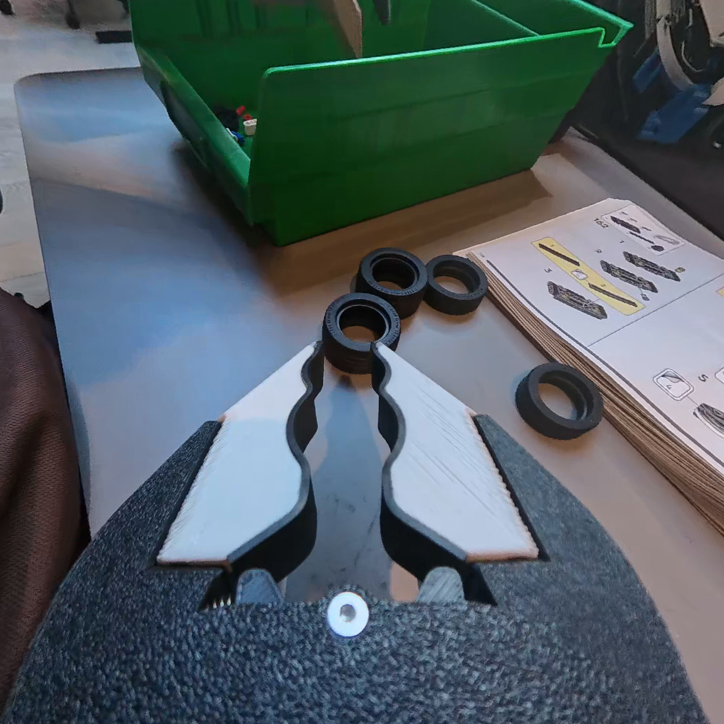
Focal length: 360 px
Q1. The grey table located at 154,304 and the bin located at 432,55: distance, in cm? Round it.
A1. As the crow flies, the grey table located at 154,304 to the bin located at 432,55 is 20cm.

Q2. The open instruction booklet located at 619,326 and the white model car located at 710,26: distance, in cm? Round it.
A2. As the crow flies, the open instruction booklet located at 619,326 to the white model car located at 710,26 is 28cm.

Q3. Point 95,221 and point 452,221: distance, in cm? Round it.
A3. As the crow flies, point 95,221 to point 452,221 is 26cm.

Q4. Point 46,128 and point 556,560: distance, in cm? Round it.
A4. As the crow flies, point 46,128 to point 556,560 is 43cm.

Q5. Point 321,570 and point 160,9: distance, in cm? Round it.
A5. As the crow flies, point 321,570 to point 160,9 is 39cm.

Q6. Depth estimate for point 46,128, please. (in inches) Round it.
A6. Seen from the camera, point 46,128 lies at a depth of 12in.

